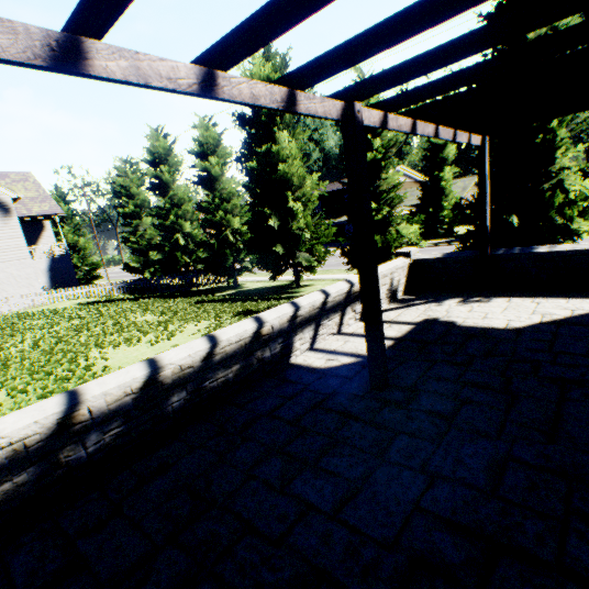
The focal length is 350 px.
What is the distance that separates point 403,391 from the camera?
13.0 feet

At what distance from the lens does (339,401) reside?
3.95 m

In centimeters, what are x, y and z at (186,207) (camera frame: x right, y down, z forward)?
(-771, -612, 2526)

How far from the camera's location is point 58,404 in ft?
10.1

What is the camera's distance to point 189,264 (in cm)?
2699

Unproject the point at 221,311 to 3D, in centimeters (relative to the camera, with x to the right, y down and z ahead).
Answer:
(-256, 63, 1223)

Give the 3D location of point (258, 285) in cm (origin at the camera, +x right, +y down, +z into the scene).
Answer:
(-238, -54, 2334)

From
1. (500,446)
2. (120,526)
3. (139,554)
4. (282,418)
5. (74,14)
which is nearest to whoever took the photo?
(74,14)

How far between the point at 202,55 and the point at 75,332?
35.3 ft

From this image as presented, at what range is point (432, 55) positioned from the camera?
9.75 ft

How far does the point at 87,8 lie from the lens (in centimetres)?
171

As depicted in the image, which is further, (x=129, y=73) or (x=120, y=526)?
(x=120, y=526)

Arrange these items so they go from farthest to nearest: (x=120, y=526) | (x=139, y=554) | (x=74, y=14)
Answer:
(x=120, y=526)
(x=139, y=554)
(x=74, y=14)

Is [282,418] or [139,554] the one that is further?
[282,418]

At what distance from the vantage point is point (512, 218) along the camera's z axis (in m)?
11.2

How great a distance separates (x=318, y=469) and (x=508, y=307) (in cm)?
511

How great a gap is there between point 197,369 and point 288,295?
14031 mm

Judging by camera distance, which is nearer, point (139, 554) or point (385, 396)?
point (139, 554)

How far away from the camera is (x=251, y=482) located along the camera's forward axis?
2.85 m

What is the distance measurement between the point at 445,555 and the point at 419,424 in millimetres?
1358

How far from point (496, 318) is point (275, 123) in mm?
15623

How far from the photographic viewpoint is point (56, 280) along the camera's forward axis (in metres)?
29.5

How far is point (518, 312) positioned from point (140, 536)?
20.2ft
